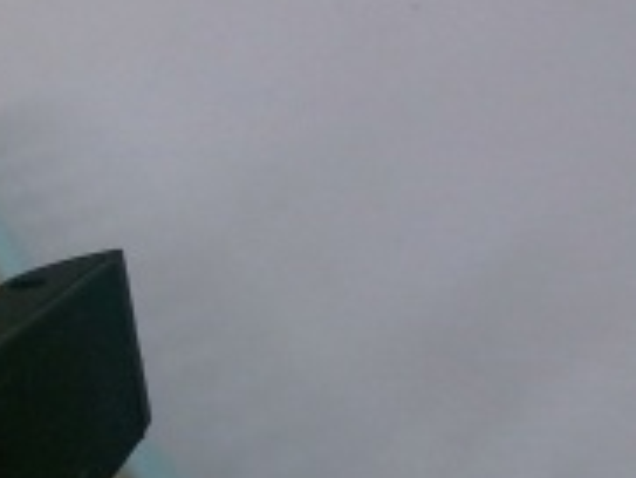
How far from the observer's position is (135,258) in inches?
10.63

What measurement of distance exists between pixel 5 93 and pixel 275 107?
0.10 meters

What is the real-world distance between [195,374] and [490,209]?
0.11 m

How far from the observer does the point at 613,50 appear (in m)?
0.30

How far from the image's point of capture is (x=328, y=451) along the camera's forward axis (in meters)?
0.22

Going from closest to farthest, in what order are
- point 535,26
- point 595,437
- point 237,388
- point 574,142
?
point 595,437, point 237,388, point 574,142, point 535,26

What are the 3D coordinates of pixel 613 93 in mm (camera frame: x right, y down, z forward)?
(115, -58, 287)

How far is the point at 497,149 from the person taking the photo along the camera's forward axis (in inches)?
10.96

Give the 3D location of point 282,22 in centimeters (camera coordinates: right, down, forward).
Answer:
(-1.2, -8.7, 32.6)

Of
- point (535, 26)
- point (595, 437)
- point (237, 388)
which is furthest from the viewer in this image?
point (535, 26)

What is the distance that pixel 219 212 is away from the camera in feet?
0.91

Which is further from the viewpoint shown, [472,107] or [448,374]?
[472,107]

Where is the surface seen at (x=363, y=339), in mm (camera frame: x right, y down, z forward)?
(15, 32, 242)

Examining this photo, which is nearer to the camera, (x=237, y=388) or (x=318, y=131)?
(x=237, y=388)

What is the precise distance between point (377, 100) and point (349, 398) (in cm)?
12.2

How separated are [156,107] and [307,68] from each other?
0.06m

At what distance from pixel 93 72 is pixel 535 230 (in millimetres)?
181

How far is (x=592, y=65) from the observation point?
0.30 meters

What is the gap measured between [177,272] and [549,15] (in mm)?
183

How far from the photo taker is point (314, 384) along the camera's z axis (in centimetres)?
23.6

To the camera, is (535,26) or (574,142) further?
(535,26)

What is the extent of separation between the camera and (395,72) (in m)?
0.30

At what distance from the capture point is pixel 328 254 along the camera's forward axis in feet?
0.86
